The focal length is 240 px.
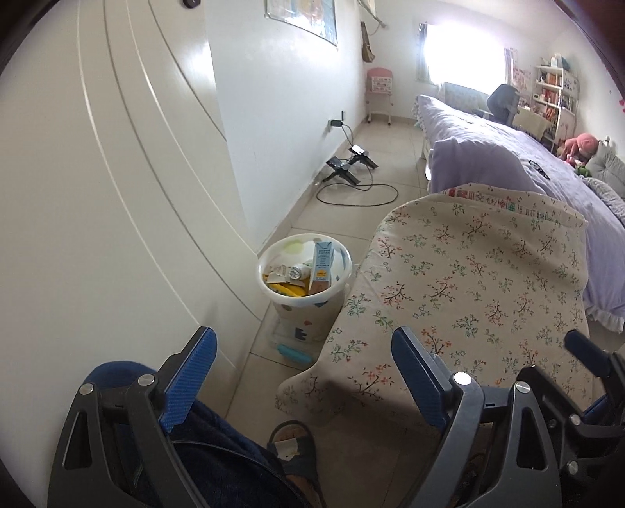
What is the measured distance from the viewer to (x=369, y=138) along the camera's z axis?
2111 mm

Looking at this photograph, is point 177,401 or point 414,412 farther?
point 414,412

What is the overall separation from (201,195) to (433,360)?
0.42 metres

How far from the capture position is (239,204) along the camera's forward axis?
526 mm

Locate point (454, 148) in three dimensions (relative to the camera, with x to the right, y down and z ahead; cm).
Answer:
(34.5, -26.7, 43.4)

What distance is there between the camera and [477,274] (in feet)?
1.32

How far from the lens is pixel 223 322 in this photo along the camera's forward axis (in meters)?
0.52

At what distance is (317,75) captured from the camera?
1.04 m

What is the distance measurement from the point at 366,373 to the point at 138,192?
401 mm

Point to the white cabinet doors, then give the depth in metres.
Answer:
(117,195), 0.223 metres

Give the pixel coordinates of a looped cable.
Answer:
(360, 202)

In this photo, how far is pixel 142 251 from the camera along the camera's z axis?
280 millimetres

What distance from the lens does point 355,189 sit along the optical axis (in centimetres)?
132.1

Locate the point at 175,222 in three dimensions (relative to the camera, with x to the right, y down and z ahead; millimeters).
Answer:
(-208, -64, 339)

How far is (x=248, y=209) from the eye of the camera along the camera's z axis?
2.484ft

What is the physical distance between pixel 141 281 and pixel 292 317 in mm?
294

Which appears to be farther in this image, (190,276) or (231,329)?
(231,329)

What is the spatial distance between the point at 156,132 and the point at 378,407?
0.51 m

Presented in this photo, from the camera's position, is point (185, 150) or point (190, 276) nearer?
point (185, 150)
